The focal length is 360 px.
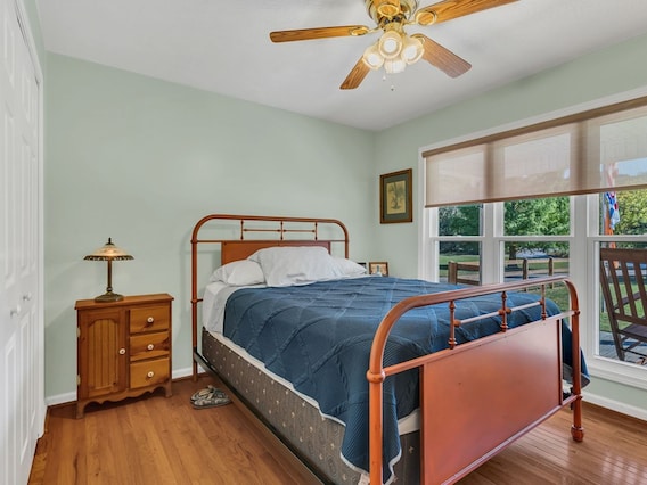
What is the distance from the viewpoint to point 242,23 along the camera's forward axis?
7.33 ft

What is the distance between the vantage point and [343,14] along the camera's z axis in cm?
214

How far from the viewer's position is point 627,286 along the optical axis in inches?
98.8

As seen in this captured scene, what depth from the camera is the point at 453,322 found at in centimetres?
142

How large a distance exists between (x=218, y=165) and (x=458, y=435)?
2.79 metres

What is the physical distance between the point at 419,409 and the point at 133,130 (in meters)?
2.85

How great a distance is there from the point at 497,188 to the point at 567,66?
1.01m

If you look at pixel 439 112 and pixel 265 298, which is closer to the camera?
pixel 265 298

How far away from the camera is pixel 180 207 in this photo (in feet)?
10.1

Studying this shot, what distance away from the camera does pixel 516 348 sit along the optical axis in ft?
5.66

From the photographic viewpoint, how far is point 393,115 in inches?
150

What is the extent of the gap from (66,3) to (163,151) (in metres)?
1.12

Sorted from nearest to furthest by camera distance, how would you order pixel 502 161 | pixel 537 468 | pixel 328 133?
pixel 537 468
pixel 502 161
pixel 328 133

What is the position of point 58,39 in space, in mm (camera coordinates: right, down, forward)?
(-1767, -1355, 2415)

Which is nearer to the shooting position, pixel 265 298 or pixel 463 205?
pixel 265 298

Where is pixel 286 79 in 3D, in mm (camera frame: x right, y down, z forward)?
(-307, -1351, 2978)

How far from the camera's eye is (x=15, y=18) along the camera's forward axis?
1.49 m

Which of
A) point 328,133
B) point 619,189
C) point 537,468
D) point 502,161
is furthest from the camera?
point 328,133

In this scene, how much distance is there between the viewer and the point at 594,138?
2566mm

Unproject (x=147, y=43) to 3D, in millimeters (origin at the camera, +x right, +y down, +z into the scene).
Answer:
(-1207, -1362, 2477)

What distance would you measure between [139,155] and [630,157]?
11.7 ft

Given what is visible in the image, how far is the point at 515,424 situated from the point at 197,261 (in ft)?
8.38

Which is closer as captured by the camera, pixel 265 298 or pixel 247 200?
pixel 265 298
